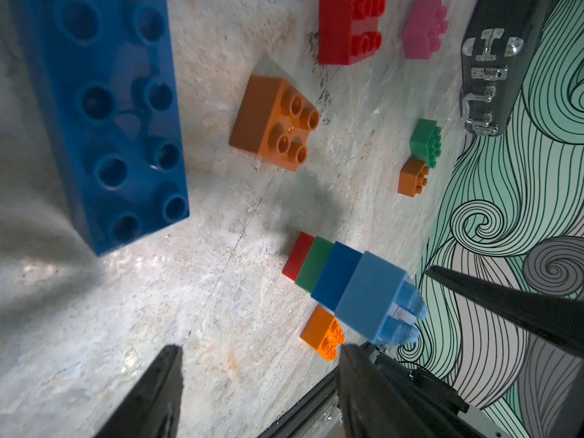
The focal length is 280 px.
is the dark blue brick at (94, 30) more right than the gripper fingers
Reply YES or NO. NO
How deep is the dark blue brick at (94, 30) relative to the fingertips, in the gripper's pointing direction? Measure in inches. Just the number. 0.4
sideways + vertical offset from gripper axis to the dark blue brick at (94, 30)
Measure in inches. left: 1.5 / up: 3.5
